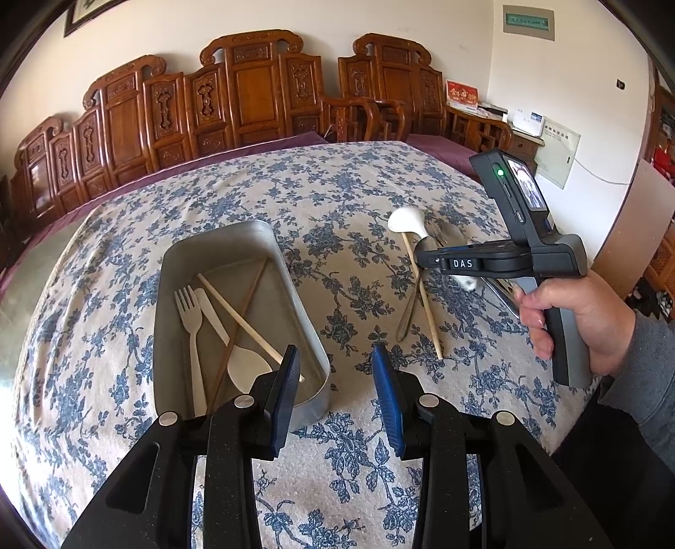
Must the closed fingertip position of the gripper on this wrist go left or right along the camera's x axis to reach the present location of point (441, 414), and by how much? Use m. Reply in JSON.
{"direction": "right", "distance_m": 0.032}

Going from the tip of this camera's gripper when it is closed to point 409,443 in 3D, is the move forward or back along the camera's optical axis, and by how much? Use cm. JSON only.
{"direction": "back", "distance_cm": 6.9}

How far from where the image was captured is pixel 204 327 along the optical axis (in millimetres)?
230

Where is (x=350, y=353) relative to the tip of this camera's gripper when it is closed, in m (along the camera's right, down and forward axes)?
(0.012, 0.022, 0.090)

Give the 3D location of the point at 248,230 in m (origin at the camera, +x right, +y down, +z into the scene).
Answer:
(-0.099, -0.064, 0.273)

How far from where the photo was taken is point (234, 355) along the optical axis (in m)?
0.207

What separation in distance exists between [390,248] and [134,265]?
37.1 centimetres

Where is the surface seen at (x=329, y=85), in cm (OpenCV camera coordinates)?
(-4.2, -108.4, 108.5)

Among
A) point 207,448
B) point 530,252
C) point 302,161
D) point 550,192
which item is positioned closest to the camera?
point 207,448

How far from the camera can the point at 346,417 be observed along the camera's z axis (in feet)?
0.592

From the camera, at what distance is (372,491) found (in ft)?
0.454

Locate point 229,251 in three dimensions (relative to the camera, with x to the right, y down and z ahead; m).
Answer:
(-0.124, -0.042, 0.281)

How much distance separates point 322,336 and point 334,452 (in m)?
0.105

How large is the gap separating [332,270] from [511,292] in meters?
0.226

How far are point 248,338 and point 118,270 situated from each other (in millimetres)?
272

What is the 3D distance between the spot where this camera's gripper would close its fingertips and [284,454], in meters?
0.098

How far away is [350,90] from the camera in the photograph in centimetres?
110.6

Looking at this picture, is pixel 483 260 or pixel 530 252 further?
pixel 483 260

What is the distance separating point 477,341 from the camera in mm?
227

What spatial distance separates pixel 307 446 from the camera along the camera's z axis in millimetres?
163

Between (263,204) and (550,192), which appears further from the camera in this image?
(550,192)

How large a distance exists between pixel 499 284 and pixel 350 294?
0.626 feet

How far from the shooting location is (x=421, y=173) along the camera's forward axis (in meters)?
0.529

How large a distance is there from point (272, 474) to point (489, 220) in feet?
1.571

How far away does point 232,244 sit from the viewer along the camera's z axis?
0.277m

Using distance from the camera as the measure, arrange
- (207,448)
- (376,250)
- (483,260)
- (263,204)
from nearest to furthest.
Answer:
1. (207,448)
2. (483,260)
3. (376,250)
4. (263,204)

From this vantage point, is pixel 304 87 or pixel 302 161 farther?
pixel 304 87
